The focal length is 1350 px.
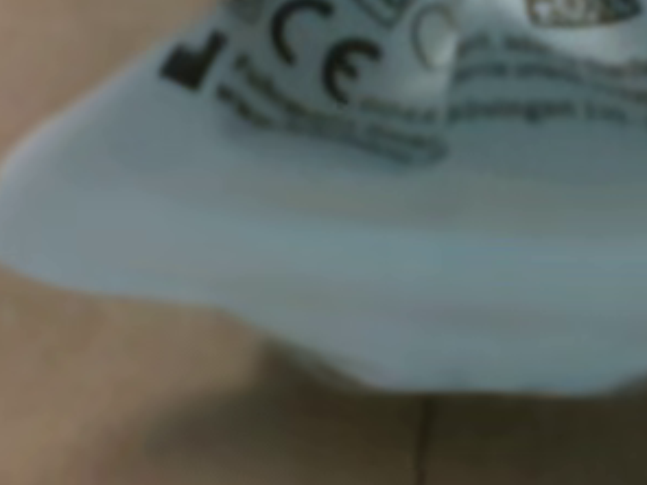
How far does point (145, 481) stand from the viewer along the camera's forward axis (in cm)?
10.5

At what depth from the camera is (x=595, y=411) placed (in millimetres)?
106

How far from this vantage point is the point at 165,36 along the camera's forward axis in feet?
0.440

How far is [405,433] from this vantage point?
10.7cm

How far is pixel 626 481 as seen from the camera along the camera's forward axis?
0.103 metres

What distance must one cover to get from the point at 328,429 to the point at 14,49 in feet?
0.172

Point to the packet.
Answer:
(481, 199)

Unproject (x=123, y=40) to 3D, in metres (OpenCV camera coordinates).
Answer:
(-0.020, -0.020, 0.134)

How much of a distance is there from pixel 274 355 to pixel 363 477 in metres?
0.013

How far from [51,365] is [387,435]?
2.8 cm

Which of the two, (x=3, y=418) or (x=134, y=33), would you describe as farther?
(x=134, y=33)

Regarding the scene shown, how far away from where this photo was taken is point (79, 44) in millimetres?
134

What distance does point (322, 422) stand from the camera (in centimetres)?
10.8

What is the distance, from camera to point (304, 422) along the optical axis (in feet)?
0.354

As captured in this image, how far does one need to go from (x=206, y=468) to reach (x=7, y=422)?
1.6cm

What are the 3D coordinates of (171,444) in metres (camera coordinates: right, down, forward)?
(-0.012, 0.016, 0.107)
